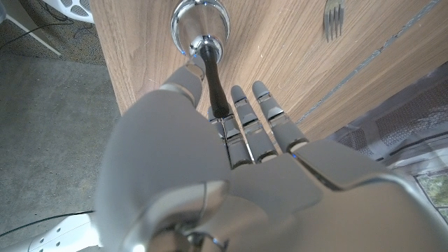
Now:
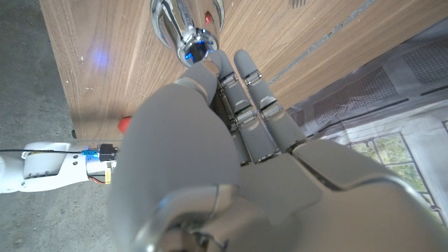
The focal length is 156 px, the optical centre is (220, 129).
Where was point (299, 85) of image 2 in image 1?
[351, 103]
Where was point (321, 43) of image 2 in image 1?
[371, 60]
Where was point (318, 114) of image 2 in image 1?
[385, 132]
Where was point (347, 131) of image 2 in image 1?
[437, 152]
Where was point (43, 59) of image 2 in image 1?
[117, 117]
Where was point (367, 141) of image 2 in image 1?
out of view
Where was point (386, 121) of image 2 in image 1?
out of view
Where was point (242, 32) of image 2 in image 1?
[275, 74]
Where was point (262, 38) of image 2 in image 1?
[297, 74]
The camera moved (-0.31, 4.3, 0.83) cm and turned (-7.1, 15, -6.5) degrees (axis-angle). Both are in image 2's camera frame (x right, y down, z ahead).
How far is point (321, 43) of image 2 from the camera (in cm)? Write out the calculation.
Match in image 1: (371, 60)
Lens distortion: small, but non-square pixels can throw off triangulation
Estimated depth ≈ 37.0 cm
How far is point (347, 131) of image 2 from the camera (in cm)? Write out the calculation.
Match in image 1: (437, 152)
Lens distortion: small
With the camera's turn undone = (437, 152) rotated by (7.1, -15, 6.5) degrees = (344, 145)
Parallax in y = 145 − 131 = 14 px
Pixels from centre = 145 − 129 = 16 px
Depth = (focal length × move down − pixels from centre × move ahead) / parallax = (156 × 4.3 − 16 × 0.83) / 14 = (670.8 − 13.28) / 14 = 657.52 / 14 = 47.0 cm
